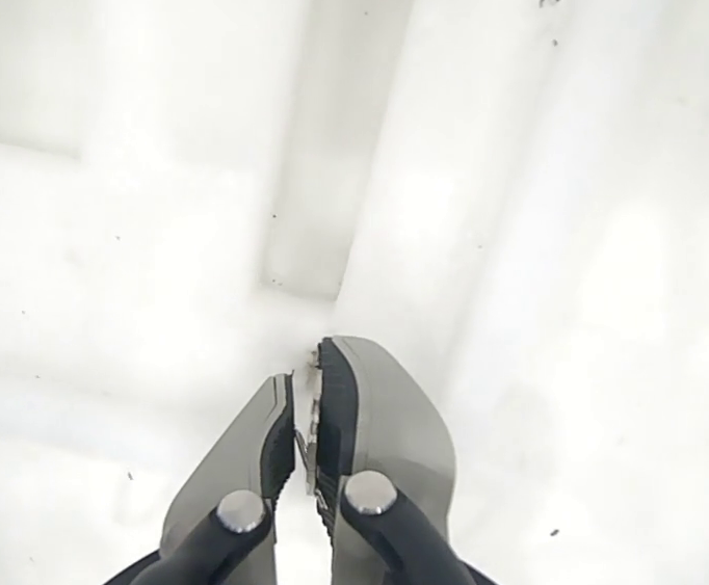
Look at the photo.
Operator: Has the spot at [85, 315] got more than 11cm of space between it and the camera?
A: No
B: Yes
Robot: B
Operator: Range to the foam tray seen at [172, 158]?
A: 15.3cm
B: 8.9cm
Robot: A
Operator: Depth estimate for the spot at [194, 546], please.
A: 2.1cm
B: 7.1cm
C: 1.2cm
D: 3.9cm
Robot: B
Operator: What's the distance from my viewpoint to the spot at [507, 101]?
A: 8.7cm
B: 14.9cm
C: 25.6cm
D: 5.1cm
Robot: B
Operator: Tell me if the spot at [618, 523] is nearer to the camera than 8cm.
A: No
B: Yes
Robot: A
